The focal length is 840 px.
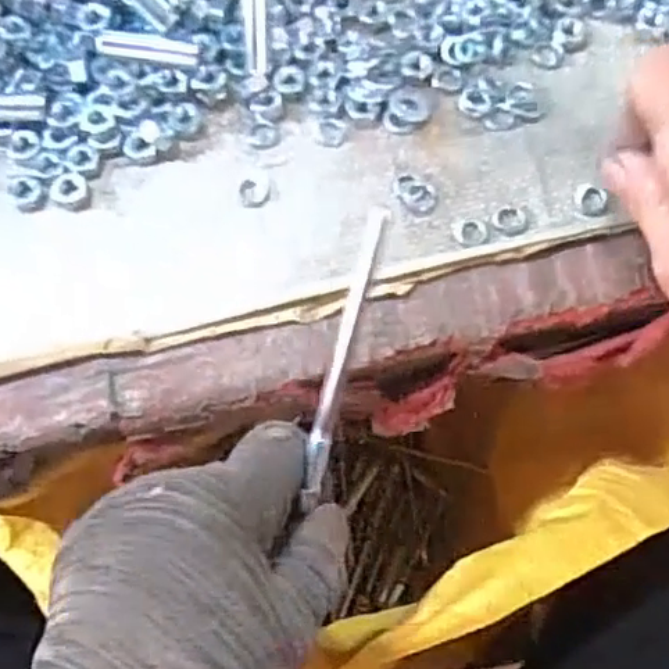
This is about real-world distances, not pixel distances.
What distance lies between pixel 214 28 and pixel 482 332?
0.170 meters

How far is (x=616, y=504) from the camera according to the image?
1.284 feet

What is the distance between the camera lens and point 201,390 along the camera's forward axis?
1.080ft

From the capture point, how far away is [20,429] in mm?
319

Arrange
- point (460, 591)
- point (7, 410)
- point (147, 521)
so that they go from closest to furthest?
point (147, 521) → point (7, 410) → point (460, 591)

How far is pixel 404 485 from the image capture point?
0.663 metres

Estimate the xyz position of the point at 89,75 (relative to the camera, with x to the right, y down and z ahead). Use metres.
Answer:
(-0.101, -0.107, 0.351)

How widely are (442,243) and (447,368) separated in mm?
51

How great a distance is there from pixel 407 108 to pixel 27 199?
16.3 centimetres

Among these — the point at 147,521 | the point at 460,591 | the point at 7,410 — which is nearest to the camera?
the point at 147,521

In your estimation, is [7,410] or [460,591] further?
[460,591]

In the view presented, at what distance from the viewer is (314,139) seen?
0.355 m

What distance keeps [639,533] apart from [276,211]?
0.726 feet

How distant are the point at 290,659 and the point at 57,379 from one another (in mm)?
147

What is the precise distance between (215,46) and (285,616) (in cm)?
23.7

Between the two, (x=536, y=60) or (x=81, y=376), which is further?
(x=536, y=60)

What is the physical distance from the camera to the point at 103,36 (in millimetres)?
349

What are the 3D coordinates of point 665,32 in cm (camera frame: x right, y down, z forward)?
(14.4, -13.1, 36.6)

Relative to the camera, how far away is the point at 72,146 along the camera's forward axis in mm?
350

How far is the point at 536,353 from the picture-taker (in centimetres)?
34.4

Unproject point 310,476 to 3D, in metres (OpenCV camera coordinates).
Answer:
(-0.008, 0.049, 0.285)

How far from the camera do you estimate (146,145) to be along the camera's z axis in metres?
0.351

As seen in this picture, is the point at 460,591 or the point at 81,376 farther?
the point at 460,591
